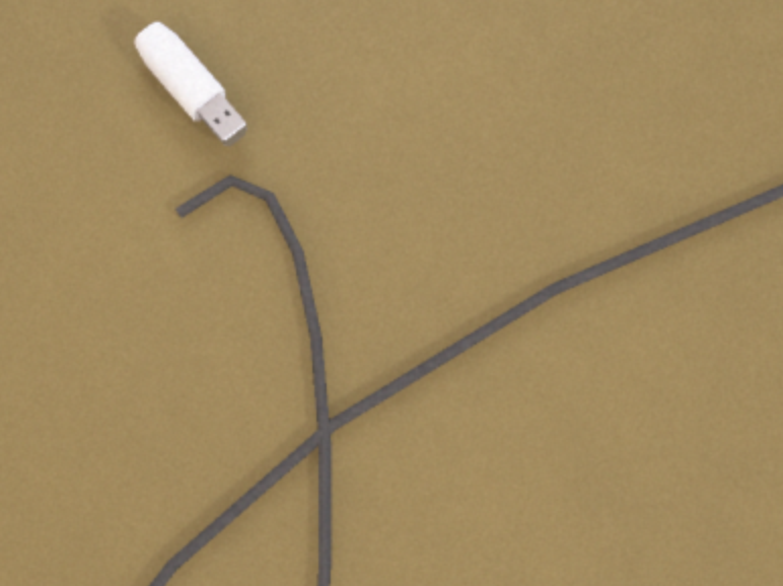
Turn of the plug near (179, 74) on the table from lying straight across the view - 50°
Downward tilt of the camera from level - 77°
